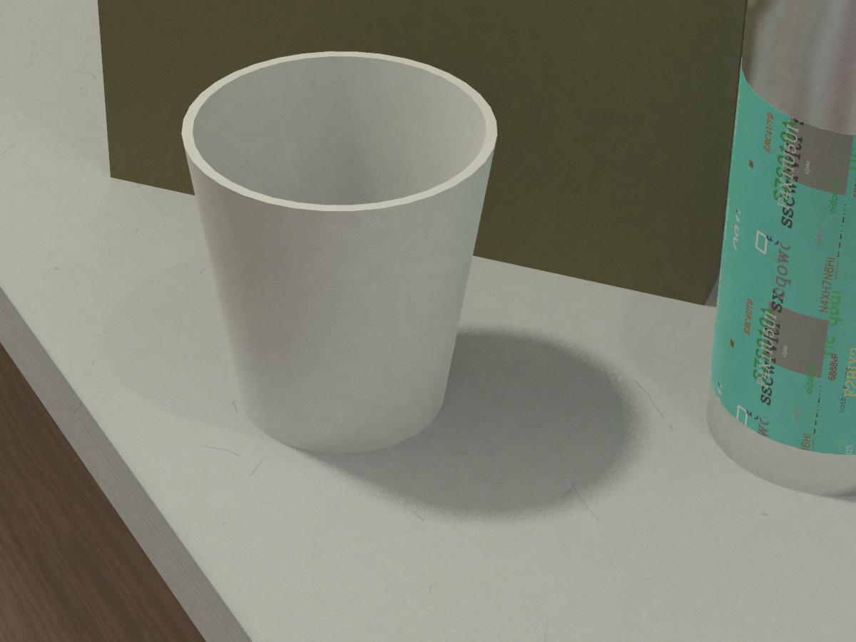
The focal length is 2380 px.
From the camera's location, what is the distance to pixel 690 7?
2.281 feet

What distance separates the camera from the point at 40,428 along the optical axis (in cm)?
193.5

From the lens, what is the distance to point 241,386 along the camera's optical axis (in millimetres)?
693

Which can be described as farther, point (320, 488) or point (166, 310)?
point (166, 310)

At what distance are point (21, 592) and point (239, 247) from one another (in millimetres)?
1175

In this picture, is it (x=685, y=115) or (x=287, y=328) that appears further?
(x=685, y=115)

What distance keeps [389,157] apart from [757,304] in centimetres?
12.2

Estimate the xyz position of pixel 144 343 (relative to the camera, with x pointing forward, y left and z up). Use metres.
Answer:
(0.730, 0.087, -0.007)

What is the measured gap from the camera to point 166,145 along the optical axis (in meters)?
0.793

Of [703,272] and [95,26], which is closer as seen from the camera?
[703,272]

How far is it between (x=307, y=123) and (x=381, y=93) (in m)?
0.024

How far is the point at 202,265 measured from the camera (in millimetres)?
765

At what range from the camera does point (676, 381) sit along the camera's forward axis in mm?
717

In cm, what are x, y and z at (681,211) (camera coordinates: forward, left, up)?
(73.5, -7.8, 3.4)

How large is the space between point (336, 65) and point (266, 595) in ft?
0.524

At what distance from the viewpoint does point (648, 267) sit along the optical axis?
2.462 feet

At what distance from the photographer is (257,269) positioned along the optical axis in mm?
646
